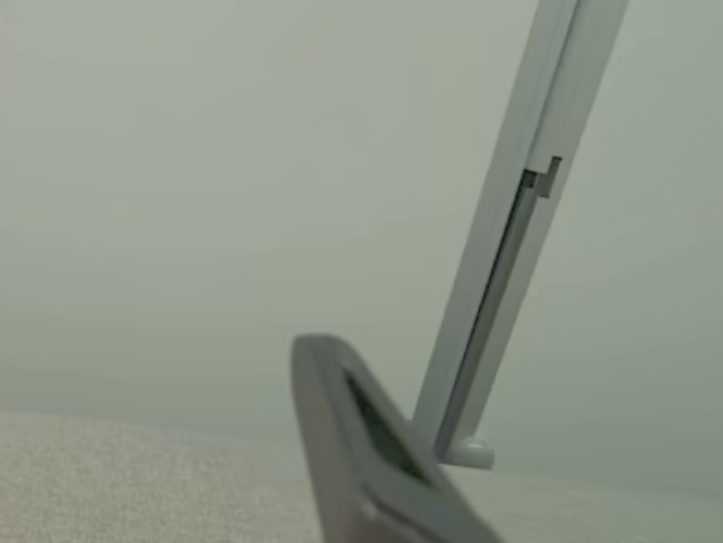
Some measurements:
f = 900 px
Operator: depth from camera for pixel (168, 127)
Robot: 69.6 cm
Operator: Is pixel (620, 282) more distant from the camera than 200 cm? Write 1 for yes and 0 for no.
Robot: 0
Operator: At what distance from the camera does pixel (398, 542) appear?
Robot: 7.7 cm
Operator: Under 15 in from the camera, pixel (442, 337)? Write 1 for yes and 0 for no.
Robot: 0
